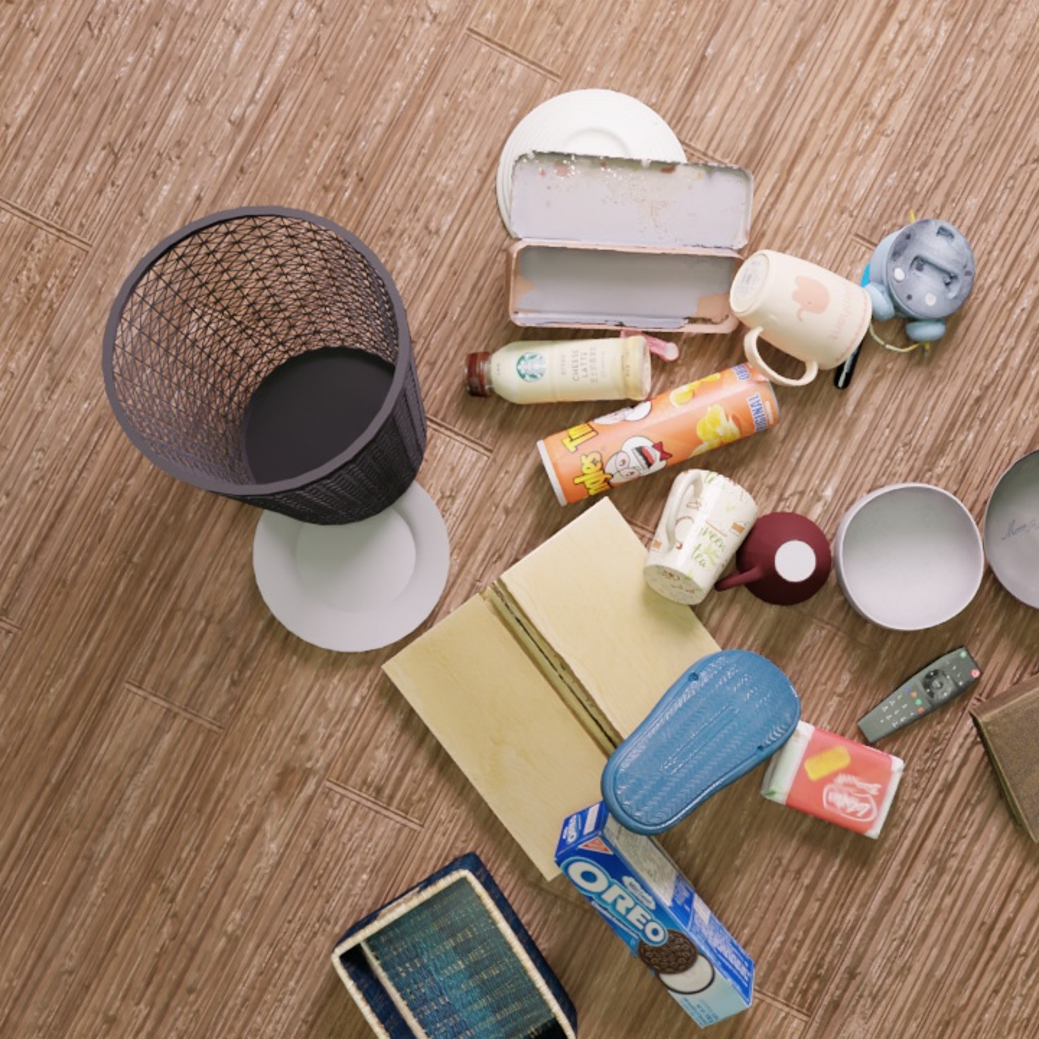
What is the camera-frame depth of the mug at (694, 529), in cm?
114.7
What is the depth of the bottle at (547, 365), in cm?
117.9
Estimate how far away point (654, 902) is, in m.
1.130
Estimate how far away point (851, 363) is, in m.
1.216
